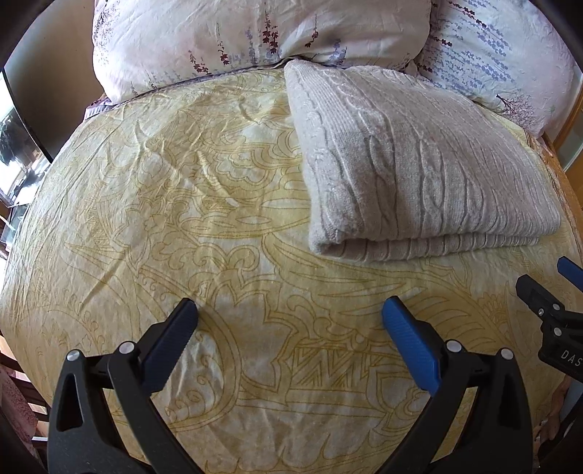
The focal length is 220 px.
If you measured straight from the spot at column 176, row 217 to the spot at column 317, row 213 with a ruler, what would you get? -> 9.3 cm
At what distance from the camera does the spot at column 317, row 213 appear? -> 9.4 cm
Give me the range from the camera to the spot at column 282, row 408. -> 8.1 cm
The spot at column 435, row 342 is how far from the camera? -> 6.3 cm
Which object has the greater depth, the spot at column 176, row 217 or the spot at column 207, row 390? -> The spot at column 176, row 217
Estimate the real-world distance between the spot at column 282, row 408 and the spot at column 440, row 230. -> 11.7 cm
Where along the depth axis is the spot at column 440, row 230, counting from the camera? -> 9.7 cm
